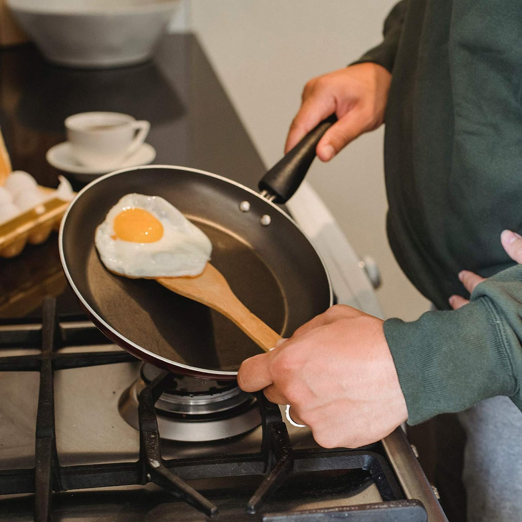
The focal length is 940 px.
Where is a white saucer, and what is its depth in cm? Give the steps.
Location: (75, 167)
Opposite edges: (47, 160), (155, 157)
Size in the image = sqrt((155 - 47)**2 + (160 - 157)**2) = 108 px
Actual size ~ 13.8 cm
Depth = focal length * actual size / size in the image = 940 * 13.8 / 108 = 120.1 cm
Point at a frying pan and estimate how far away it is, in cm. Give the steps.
Location: (236, 253)
Opposite edges: (75, 291), (309, 241)
Size in the image = sqrt((309 - 75)**2 + (291 - 241)**2) = 239 px
Actual size ~ 23.3 cm
Depth = focal length * actual size / size in the image = 940 * 23.3 / 239 = 91.6 cm
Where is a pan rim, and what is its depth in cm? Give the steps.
Location: (108, 326)
Opposite edges: (62, 263), (321, 256)
Size in the image = sqrt((321 - 62)**2 + (263 - 256)**2) = 259 px
Actual size ~ 21.2 cm
Depth = focal length * actual size / size in the image = 940 * 21.2 / 259 = 76.9 cm
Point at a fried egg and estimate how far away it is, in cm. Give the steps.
Location: (151, 239)
Opposite edges: (97, 227), (210, 253)
Size in the image = sqrt((210 - 97)**2 + (253 - 227)**2) = 116 px
Actual size ~ 11.1 cm
Depth = focal length * actual size / size in the image = 940 * 11.1 / 116 = 89.9 cm
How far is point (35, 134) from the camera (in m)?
1.304
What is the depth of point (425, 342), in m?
0.718
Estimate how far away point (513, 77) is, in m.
0.837
